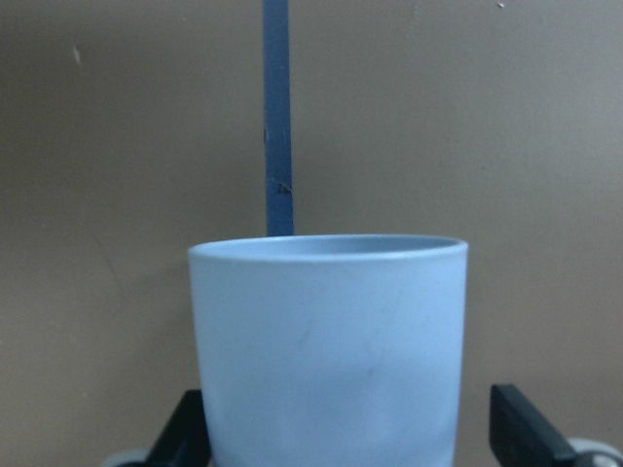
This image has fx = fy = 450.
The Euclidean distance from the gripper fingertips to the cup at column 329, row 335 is 7 cm.
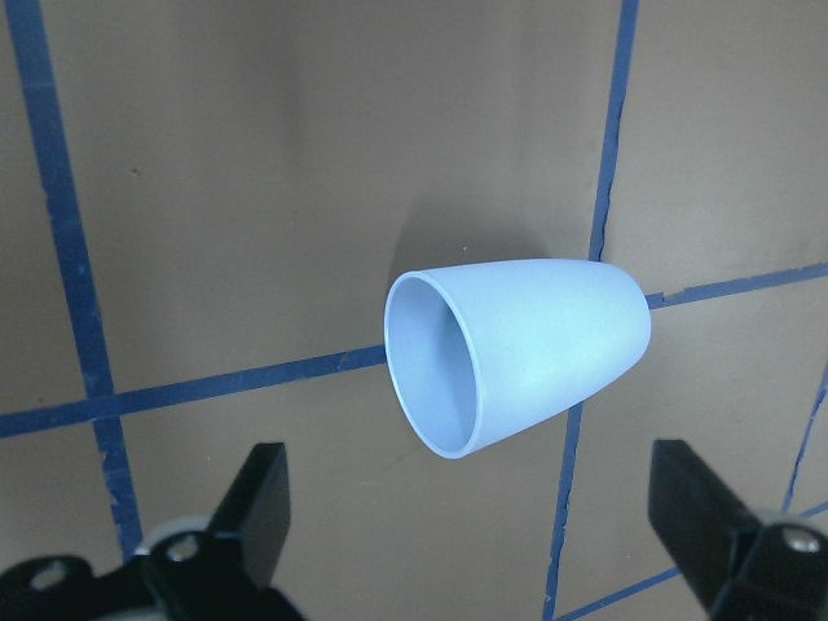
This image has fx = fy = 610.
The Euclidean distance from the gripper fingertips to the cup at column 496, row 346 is 7 cm.
